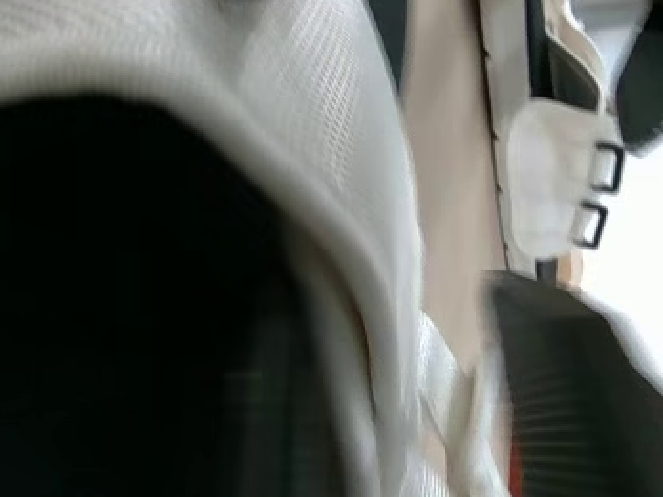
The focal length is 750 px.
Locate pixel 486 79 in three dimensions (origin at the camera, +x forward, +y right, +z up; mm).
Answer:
(405, 83, 92)

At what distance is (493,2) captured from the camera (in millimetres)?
393

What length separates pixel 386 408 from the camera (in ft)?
0.320

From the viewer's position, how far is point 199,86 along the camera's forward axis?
0.073 meters

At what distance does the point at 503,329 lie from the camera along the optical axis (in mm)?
81

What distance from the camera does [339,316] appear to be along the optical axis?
3.54 inches

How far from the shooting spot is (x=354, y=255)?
87 mm

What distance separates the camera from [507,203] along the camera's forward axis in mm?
449

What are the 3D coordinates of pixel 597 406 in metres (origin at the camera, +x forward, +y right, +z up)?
(0.069, 0.024, -0.014)

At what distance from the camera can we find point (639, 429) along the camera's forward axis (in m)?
0.067

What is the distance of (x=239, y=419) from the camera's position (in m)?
0.069
